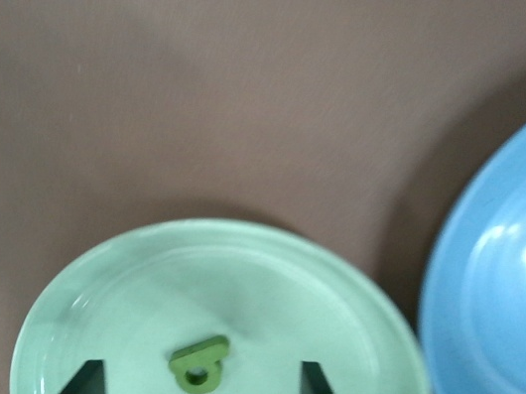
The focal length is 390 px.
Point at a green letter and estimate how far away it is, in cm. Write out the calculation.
Location: (198, 362)
Endpoints: (175, 378), (223, 359)
Apparent size = √((223 - 175)² + (378 - 359)²) = 52 px
True size ≈ 2.6 cm
Depth = focal length × true size / apparent size = 390 × 2.6 / 52 = 19.5 cm
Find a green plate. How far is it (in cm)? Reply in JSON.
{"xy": [105, 287], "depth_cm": 18.7}
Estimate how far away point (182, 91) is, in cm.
16.7
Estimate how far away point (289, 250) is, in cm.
16.4
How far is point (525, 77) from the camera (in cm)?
15.6
